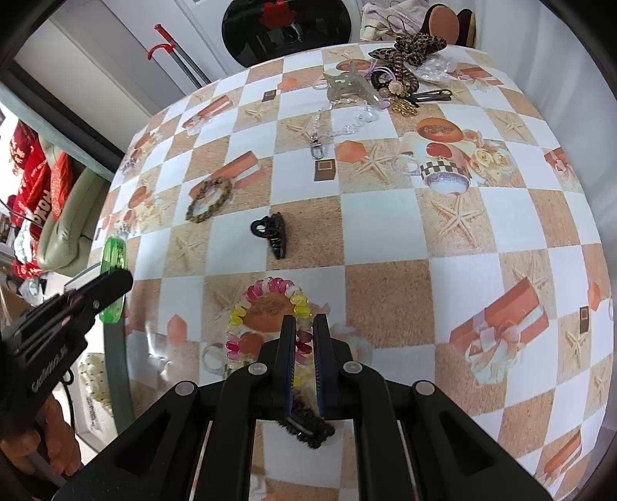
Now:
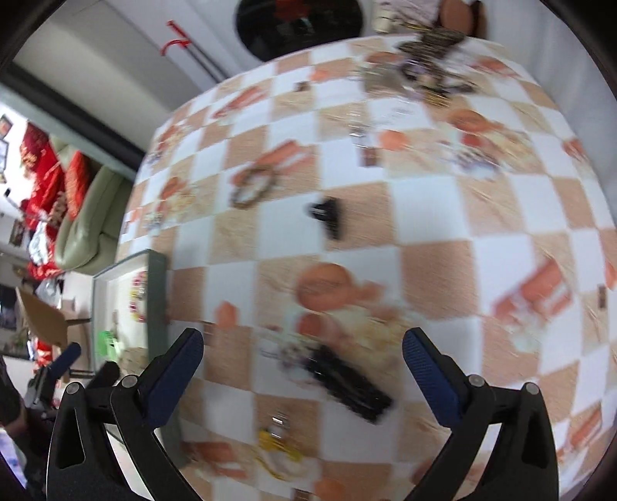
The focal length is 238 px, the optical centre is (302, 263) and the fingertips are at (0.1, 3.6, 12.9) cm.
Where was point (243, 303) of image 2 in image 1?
[192, 317]
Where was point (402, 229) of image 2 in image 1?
[350, 247]
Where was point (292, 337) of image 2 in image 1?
[234, 355]
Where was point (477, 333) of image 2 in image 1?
[431, 362]
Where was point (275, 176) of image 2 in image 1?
[229, 189]
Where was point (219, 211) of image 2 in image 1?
[176, 224]
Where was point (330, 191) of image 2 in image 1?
[281, 206]
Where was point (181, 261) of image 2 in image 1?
[140, 272]
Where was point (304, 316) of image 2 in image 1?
[246, 335]
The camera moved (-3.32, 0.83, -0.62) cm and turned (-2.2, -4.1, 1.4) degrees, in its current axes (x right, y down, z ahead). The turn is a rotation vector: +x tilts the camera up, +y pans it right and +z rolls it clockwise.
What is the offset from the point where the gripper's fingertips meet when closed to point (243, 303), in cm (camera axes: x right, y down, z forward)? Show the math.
Match in image 1: (192, 317)
Lens distortion: too large to triangulate
Estimated depth ~ 22.3 cm
Right of the camera ~ -5.7 cm
Down from the camera ~ 3.9 cm
Offset = (right, down, depth) - fingertips = (-5.7, 3.9, 22.3) - (0.1, 3.6, 12.9) = (-5.8, 0.3, 9.4) cm
Between the fingers? no
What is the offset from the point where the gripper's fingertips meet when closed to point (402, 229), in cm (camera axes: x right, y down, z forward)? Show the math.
Match in image 1: (350, 247)
Lens distortion: too large to triangulate
Estimated depth ~ 18.6 cm
Right of the camera ~ 8.4 cm
Down from the camera ~ -2.8 cm
Offset = (right, down, depth) - fingertips = (8.4, -2.8, 18.6) - (0.1, 3.6, 12.9) = (8.3, -6.4, 5.7) cm
Between the fingers? no
